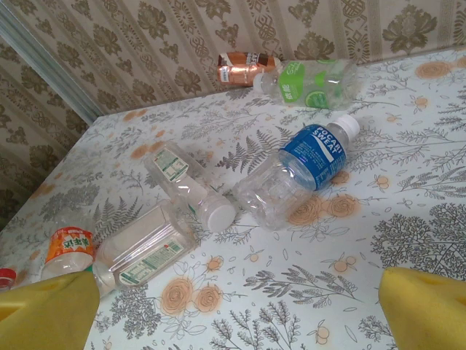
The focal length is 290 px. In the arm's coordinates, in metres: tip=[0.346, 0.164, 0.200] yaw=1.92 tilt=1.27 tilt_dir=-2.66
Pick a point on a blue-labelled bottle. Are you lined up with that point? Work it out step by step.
Blue-labelled bottle: at (302, 164)
Spot straight below the gripper: below the picture
Error right in the picture ≈ 0.021 m
Error up in the picture ≈ 0.173 m
Picture right, in the arm's axes = (cos(yaw), sin(yaw)) = (cos(1.92), sin(1.92)) = (-0.342, 0.940)
Picture up, in the arm's axes = (-sin(yaw), cos(yaw)) = (-0.940, -0.342)
Move = error right · picture right + error up · picture up = 0.021 · (-0.342, 0.940) + 0.173 · (-0.940, -0.342) = (-0.170, -0.039) m
Goal = tip + move = (0.346, 0.164) + (-0.170, -0.039) = (0.176, 0.125) m
Distance to move = √((-0.170)² + (-0.039)²) = 0.174 m
Lined up (within 0.02 m)? 0.174 ≥ 0.02, so no
